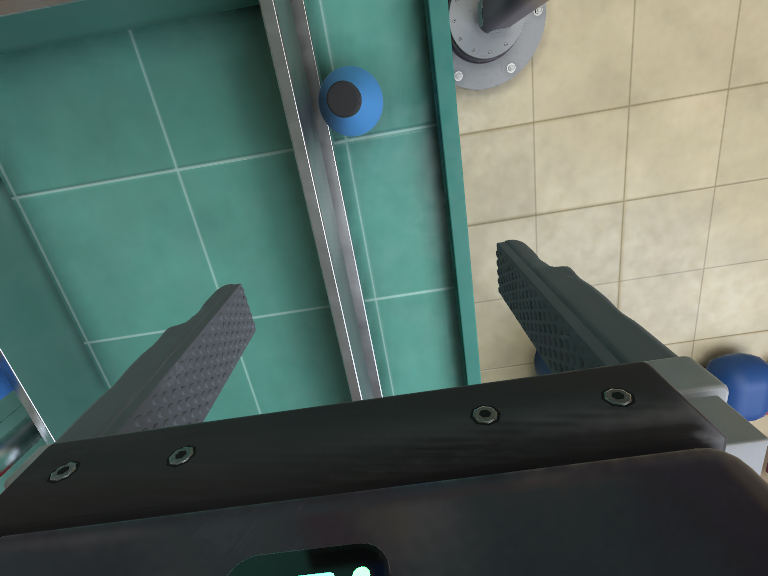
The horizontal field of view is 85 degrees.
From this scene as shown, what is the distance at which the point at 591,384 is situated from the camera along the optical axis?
0.228ft

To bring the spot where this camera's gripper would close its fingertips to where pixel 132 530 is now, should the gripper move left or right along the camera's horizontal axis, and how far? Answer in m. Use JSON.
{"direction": "left", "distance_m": 0.028}

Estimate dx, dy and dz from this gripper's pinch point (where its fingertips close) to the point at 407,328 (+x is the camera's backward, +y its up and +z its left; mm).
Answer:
(-441, -60, -41)

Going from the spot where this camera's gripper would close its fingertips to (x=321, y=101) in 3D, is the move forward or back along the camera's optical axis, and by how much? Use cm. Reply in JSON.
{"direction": "forward", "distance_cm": 22.6}

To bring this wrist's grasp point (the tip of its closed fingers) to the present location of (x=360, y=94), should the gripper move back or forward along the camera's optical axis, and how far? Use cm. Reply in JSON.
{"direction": "forward", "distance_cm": 17.5}

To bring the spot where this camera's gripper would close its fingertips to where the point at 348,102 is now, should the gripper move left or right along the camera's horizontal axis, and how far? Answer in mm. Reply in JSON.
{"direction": "left", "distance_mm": 23}

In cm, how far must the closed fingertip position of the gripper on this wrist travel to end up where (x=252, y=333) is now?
5.6

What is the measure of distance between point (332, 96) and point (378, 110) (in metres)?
0.087

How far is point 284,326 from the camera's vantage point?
0.624 m

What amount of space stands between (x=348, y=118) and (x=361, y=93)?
2.5 centimetres

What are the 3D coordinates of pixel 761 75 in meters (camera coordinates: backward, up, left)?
(-1.286, 0.650, -1.155)

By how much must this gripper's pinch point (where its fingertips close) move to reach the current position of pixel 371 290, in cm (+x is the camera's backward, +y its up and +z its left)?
(-41.7, -0.4, 1.2)

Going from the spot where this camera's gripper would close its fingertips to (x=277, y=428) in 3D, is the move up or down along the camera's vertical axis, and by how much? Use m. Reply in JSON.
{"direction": "down", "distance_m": 0.024}

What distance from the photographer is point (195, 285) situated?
0.598 meters

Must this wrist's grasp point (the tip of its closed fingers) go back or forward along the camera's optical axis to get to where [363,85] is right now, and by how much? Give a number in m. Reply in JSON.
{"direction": "forward", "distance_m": 0.204}

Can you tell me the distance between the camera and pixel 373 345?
2.049 ft

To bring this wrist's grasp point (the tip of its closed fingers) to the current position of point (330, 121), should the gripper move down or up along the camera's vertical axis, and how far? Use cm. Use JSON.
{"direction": "up", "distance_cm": 16.5}

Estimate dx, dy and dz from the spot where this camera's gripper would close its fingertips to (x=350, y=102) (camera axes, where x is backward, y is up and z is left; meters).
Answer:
(-0.158, 0.152, 0.022)

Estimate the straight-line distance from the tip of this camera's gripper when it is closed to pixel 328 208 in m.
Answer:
0.330

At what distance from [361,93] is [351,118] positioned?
0.023 m
